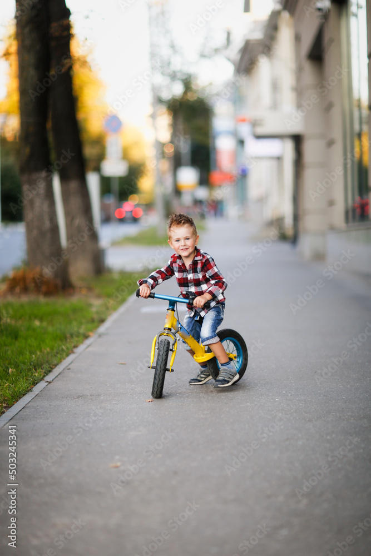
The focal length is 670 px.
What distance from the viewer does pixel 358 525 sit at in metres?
3.09

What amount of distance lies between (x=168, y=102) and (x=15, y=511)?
34483 millimetres

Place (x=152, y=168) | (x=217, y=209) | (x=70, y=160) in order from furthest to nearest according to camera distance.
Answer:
(x=217, y=209), (x=152, y=168), (x=70, y=160)

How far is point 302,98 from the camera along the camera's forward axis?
20.3 metres

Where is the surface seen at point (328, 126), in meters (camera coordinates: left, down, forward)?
(-3.67, -3.89, 17.33)

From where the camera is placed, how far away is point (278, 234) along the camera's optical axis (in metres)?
29.6

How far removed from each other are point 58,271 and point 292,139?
1352 cm

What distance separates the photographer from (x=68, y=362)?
22.7 ft

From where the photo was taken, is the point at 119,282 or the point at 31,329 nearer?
the point at 31,329

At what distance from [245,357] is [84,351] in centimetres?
236

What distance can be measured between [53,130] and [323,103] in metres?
8.96

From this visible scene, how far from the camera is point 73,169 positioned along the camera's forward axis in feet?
45.0

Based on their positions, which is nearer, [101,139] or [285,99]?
[285,99]

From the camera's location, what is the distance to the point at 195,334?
5645 millimetres

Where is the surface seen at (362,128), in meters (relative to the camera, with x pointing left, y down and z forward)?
(-3.77, -3.19, 14.38)

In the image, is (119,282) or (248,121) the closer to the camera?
(119,282)

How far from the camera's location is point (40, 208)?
1166cm

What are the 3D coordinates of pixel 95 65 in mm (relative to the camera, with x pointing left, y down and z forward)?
(1716, -4076, 12922)

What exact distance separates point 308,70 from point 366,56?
635 cm

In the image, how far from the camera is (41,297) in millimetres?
11406

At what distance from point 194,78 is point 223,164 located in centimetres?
3571

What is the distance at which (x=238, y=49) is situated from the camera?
138 ft

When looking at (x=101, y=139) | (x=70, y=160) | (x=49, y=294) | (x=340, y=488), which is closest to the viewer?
(x=340, y=488)
